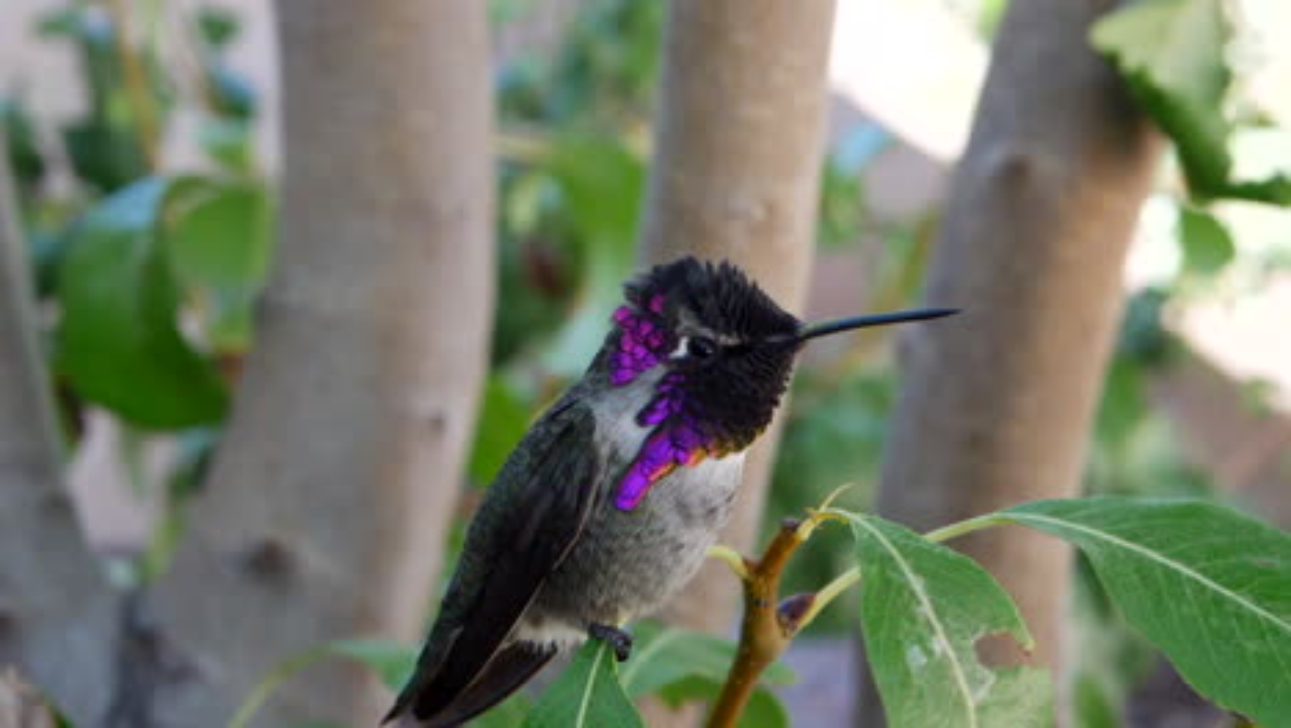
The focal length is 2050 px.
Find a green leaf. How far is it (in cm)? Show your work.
Pixel: (131, 318)
Endpoints: (100, 205), (158, 426)
Size in the image = √((158 - 100)² + (426 - 205)²) = 228 px
Real size ≈ 4.5 cm
Distance = focal length · real size / size in the image = 2050 · 4.5 / 228 = 40.5 cm
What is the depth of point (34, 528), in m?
0.369
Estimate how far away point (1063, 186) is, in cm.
30.8
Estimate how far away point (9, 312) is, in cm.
36.7
